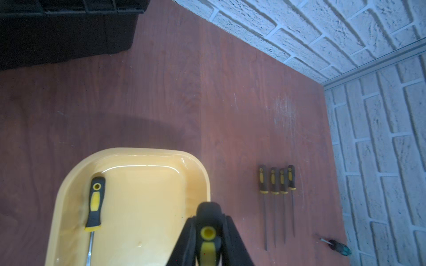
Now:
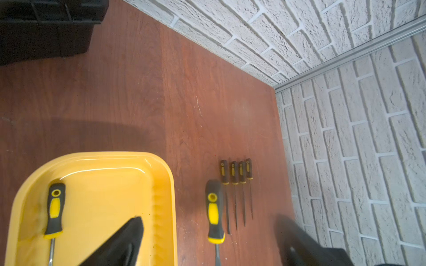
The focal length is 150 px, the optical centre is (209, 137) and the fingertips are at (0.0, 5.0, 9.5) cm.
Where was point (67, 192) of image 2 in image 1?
[106, 186]
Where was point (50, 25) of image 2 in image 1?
[97, 16]
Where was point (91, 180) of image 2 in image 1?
[129, 176]
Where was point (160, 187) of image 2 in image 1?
[194, 189]
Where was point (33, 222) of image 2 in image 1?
[76, 213]
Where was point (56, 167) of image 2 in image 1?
[98, 161]
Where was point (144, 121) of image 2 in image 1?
[181, 118]
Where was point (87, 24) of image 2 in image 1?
[131, 14]
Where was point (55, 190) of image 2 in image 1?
[96, 183]
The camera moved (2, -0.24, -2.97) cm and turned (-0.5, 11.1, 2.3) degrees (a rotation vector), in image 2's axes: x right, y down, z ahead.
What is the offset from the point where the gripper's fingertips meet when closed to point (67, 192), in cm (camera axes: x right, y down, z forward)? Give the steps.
In image 1: (106, 186)
Lens distortion: small
Corrected for the turn = (106, 186) rotated by (0.5, -11.1, -2.3) degrees = (59, 198)
Disparity in x = 59 - 67 = -8 px, too small to triangulate
Estimated depth ≈ 20.8 cm
Right of the camera ≈ -19.9 cm
Down from the camera ≈ 7.2 cm
Offset = (right, down, depth) - fingertips = (-19.9, 7.2, 20.8) - (0.0, 5.0, 9.5) = (-19.9, 2.2, 11.3) cm
Would closing now pinch that exact spot? no
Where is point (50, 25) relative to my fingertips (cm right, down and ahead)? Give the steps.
In image 1: (97, 16)
Lens distortion: small
Corrected for the turn = (97, 16) rotated by (0.5, -11.1, -2.3) degrees = (36, -4)
Disparity in y = -4 - 25 = -29 px
Pixels from centre = -4 - 137 = -141 px
Depth = (focal length * move down - pixels from centre * move ahead) / disparity = (150 * (-0.24) - (-141) * (-2.97)) / (-29) = (-36 - 418.77) / (-29) = -454.77 / (-29) = 15.7 cm
Right of the camera ≈ -16.8 cm
Down from the camera ≈ -11.1 cm
Offset = (right, down, depth) - fingertips = (-16.8, -11.1, 15.7) - (0.0, 5.0, 9.5) = (-16.8, -16.1, 6.2) cm
Would closing now pinch that exact spot? no
